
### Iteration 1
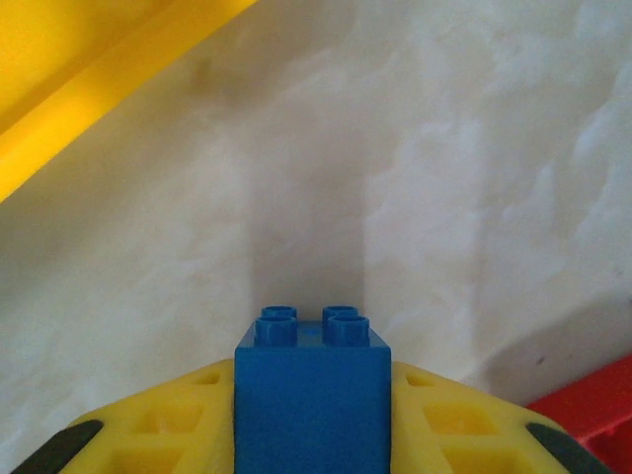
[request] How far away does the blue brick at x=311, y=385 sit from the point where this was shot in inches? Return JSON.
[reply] {"value_in": 3}

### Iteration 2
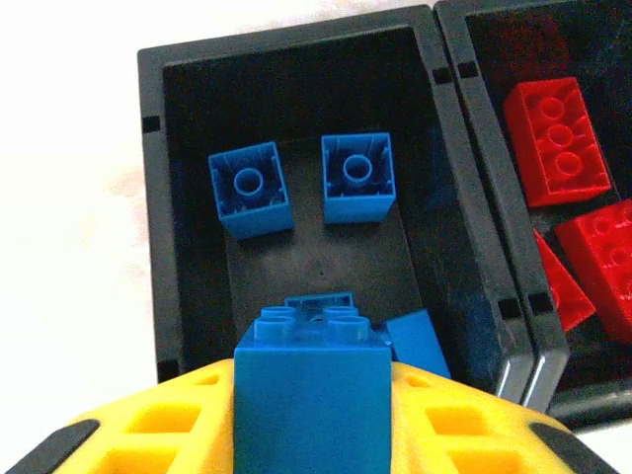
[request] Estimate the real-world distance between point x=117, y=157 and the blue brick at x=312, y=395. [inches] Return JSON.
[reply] {"value_in": 8}
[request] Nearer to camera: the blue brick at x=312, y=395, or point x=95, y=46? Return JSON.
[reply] {"value": "blue brick at x=312, y=395"}
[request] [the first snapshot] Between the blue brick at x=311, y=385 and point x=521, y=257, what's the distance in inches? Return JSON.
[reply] {"value_in": 3}

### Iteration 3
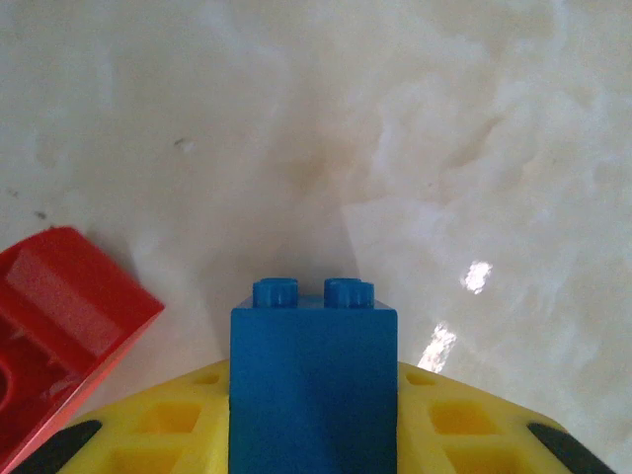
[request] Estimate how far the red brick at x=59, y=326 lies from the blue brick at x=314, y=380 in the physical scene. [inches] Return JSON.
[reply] {"value_in": 2}
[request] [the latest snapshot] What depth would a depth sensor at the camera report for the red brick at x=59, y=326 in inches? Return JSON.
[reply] {"value_in": 3}

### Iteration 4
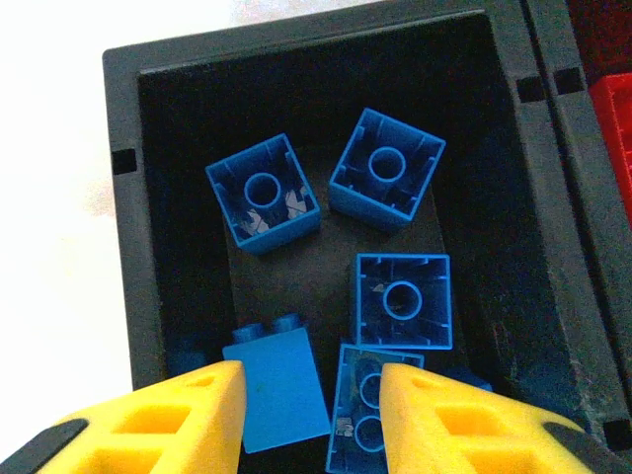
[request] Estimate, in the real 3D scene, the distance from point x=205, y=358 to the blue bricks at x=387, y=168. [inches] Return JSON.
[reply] {"value_in": 4}
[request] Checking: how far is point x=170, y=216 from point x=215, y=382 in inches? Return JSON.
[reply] {"value_in": 2}
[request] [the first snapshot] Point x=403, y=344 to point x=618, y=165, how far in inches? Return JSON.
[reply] {"value_in": 3}
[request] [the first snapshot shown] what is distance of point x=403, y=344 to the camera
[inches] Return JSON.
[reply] {"value_in": 4}
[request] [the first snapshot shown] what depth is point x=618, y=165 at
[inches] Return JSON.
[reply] {"value_in": 4}
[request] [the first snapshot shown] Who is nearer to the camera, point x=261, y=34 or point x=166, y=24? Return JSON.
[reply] {"value": "point x=166, y=24"}
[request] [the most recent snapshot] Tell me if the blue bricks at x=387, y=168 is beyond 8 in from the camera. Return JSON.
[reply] {"value": false}
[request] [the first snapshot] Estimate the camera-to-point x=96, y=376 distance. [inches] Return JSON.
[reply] {"value_in": 4}
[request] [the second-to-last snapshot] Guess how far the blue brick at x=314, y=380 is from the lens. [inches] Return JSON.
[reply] {"value_in": 3}
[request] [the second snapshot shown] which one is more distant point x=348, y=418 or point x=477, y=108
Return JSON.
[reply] {"value": "point x=477, y=108"}
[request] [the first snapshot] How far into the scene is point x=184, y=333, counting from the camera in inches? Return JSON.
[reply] {"value_in": 4}
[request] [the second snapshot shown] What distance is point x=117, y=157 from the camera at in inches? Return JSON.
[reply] {"value_in": 9}
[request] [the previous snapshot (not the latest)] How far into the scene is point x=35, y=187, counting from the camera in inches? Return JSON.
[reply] {"value_in": 4}
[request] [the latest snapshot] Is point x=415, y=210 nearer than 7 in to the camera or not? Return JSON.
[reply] {"value": true}
